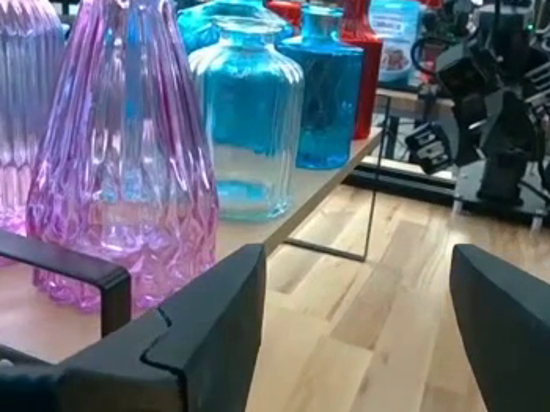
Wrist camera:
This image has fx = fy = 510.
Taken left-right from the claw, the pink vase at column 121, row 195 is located 7.6 cm left.
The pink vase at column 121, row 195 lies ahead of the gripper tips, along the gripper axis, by 6.0 cm.
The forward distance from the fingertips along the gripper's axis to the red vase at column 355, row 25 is 34.8 cm.
